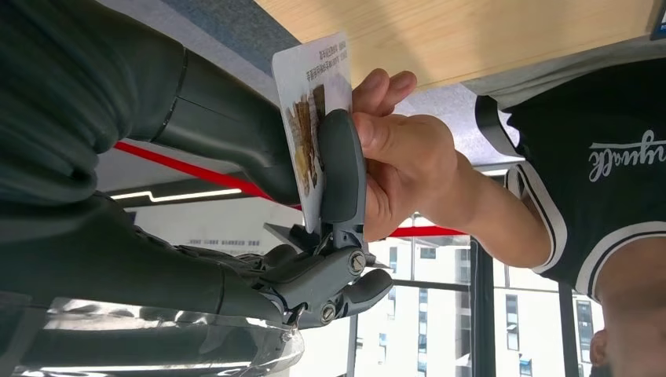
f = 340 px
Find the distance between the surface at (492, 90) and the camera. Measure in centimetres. roughly 80.4 centimetres
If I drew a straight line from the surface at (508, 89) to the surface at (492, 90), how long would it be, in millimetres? roughly 42 millimetres
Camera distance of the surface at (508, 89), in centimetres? roughly 76.8 centimetres
